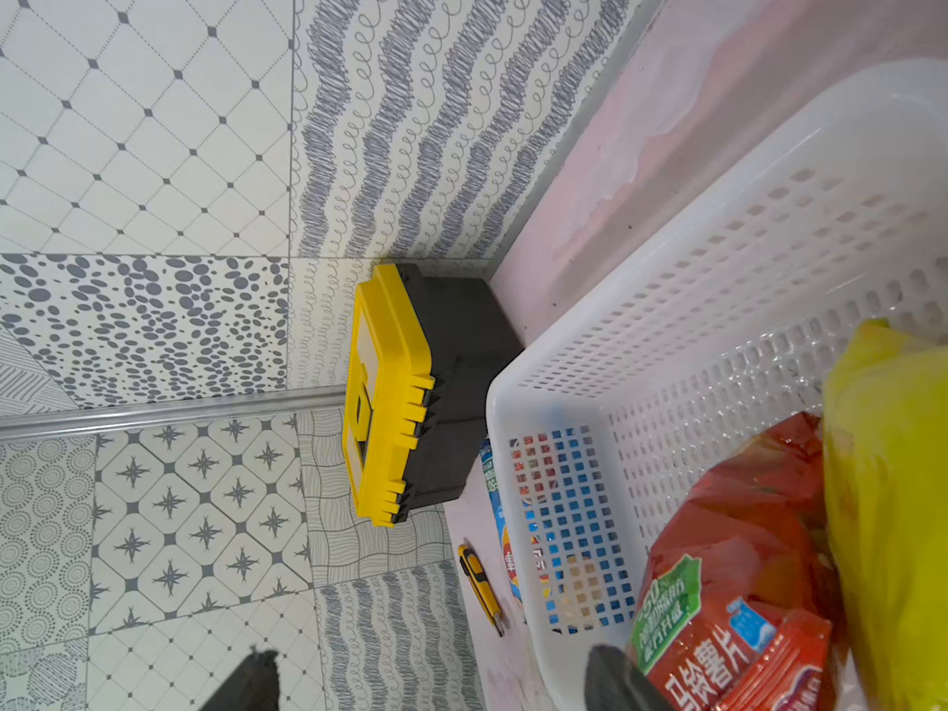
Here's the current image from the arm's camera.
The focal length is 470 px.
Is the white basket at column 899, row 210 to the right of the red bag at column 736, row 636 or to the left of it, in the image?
Right.

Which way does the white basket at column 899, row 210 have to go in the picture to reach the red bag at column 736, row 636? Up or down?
Down.

